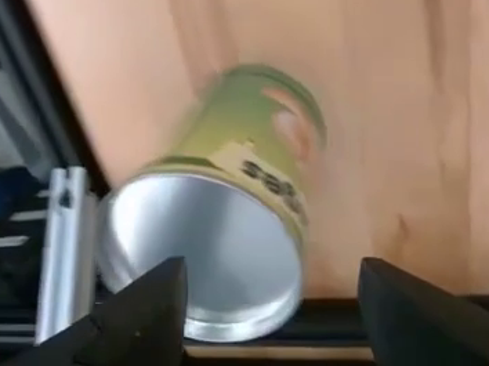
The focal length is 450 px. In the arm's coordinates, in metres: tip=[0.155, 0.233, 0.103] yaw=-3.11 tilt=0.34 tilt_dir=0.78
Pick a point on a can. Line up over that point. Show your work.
Can: pixel (209, 209)
Where the gripper would land: (293, 225)
Gap right in the image ≈ -0.023 m
Gap up in the image ≈ 0.004 m
Image right, in the arm's axes = (cos(yaw), sin(yaw)) = (cos(-3.11), sin(-3.11)) = (-1.000, -0.032)
Image up, in the arm's axes = (-sin(yaw), cos(yaw)) = (0.032, -1.000)
Move = gap right · image right + gap up · image up = -0.023 · (-1.000, -0.032) + 0.004 · (0.032, -1.000) = (0.023, -0.003) m
Goal = tip + move = (0.155, 0.233) + (0.023, -0.003) = (0.178, 0.230) m
Length of the move = √(0.023² + (-0.003)²) = 0.023 m
Lined up before the move (within 0.02 m)? 0.023 ≥ 0.02, so no
